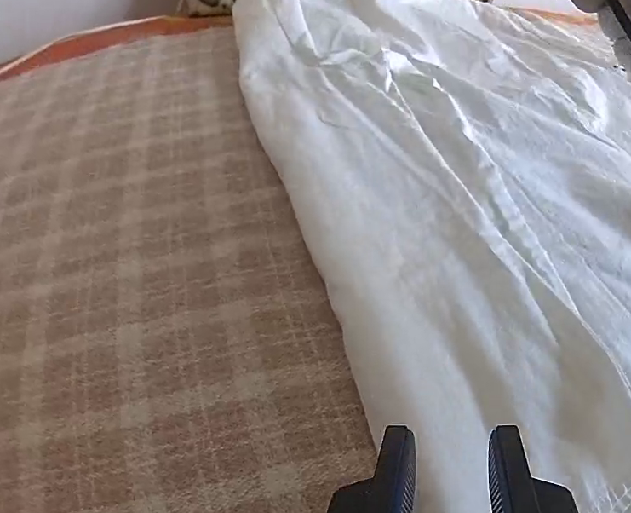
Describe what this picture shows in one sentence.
A large, wrinkled white cloth lies over a brown plaid surface with an orange edge, with two dark gripper fingers at the bottom.
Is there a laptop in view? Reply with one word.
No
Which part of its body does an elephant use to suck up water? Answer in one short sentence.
An elephant uses its trunk to suck up water.
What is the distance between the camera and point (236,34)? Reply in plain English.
Close to 17.1 inches.
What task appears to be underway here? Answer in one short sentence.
A gripper seems to be handling or folding a white cloth.
